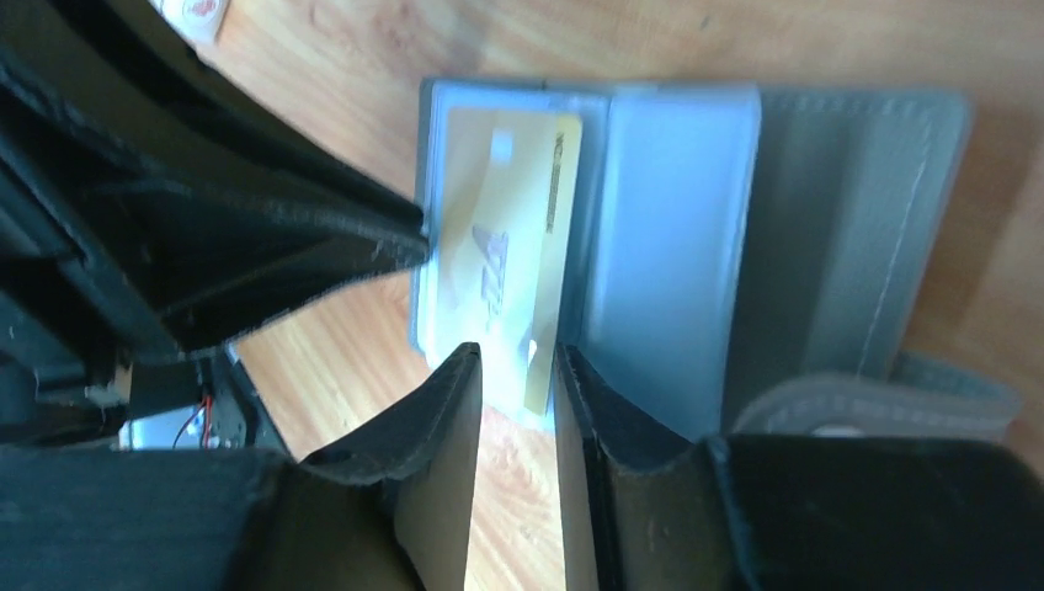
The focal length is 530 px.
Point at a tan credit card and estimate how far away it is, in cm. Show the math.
Pixel: (512, 148)
Edges: (492, 403), (514, 111)
Size in pixels = √((514 - 492)² + (403 - 111)²) = 293 px
Physical size ≈ 8.9 cm
Distance = focal length · physical size / size in pixels = 530 · 8.9 / 293 = 16.1 cm
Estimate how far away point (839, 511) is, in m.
0.031
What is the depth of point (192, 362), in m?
0.409
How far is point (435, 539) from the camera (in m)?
0.072
